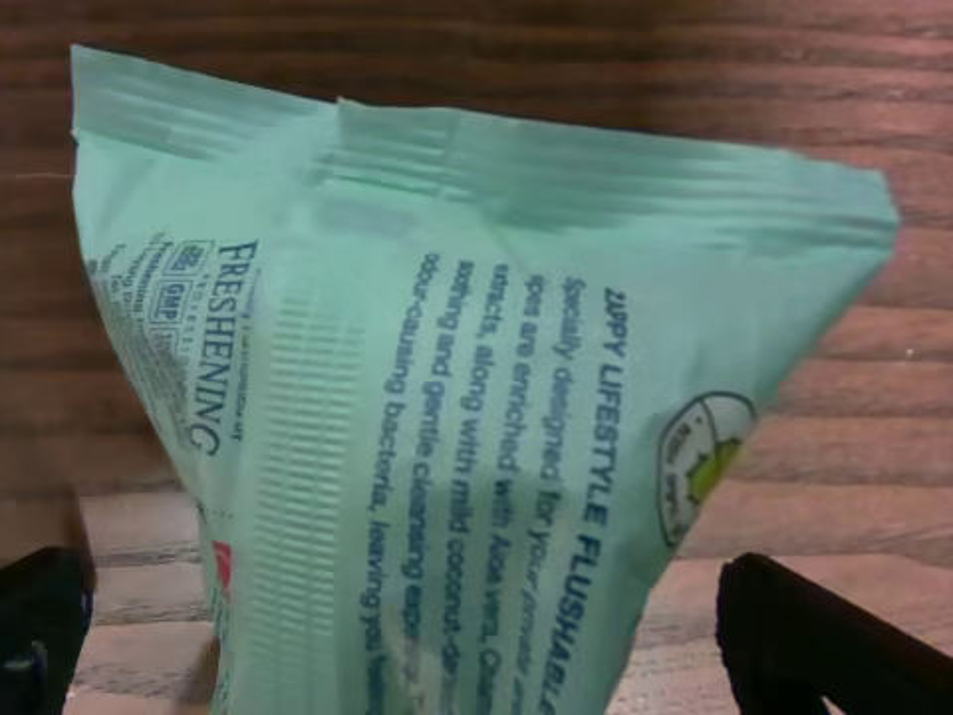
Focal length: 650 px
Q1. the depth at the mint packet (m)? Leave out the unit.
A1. 0.057

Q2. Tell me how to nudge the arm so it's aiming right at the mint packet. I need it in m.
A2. 0.004 right, 0.041 up

